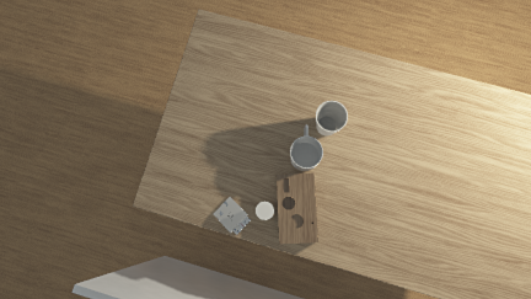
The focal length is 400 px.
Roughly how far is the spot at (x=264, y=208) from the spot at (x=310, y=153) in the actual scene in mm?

229

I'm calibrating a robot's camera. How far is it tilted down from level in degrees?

80

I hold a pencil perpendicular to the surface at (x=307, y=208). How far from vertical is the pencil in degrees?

0

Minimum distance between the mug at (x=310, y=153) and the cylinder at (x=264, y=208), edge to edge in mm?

129

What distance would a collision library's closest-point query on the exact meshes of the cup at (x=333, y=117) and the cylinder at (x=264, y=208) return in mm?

246

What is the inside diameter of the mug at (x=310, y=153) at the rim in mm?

87

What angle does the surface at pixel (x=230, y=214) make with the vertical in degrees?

61

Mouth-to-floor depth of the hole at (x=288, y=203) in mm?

19

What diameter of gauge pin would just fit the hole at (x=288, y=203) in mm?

38

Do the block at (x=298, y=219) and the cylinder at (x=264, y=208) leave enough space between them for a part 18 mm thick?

No.

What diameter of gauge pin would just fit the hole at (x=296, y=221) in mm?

39

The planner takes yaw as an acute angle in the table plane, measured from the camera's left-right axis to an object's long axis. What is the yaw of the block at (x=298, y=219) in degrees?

88

